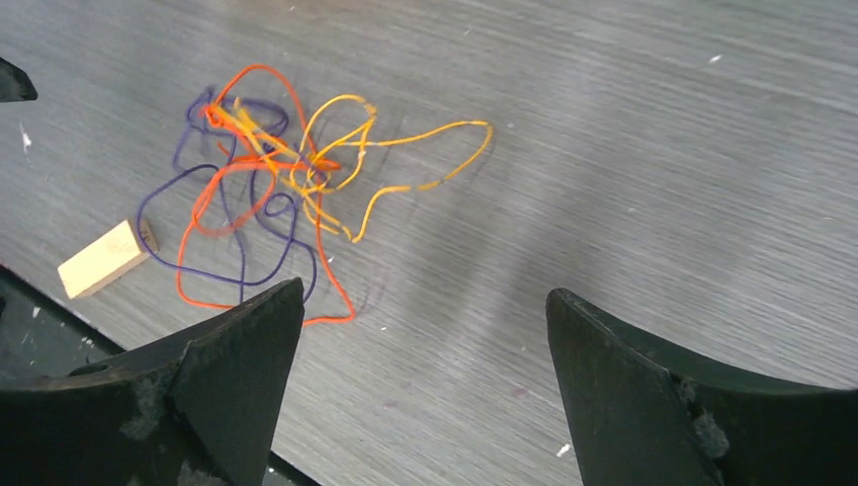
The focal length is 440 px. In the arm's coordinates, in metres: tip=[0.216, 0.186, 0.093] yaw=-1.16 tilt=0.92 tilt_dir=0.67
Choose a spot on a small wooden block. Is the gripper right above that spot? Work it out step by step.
Small wooden block: at (114, 253)
Going straight down, the gripper lands at: (475, 276)
Offset right in the image ≈ -0.237 m
Offset up in the image ≈ 0.008 m
Image right, in the arm's axes = (cos(yaw), sin(yaw)) = (cos(-1.16), sin(-1.16)) = (0.399, -0.917)
Image up, in the arm's axes = (-sin(yaw), cos(yaw)) = (0.917, 0.399)
Move = offset right · image right + offset up · image up = -0.237 · (0.399, -0.917) + 0.008 · (0.917, 0.399) = (-0.087, 0.221) m
Target = tip + move = (0.216, 0.186) + (-0.087, 0.221) = (0.129, 0.407) m
Distance to move = √((-0.087)² + 0.221²) = 0.238 m
Lined up (within 0.02 m)? 0.238 ≥ 0.02, so no
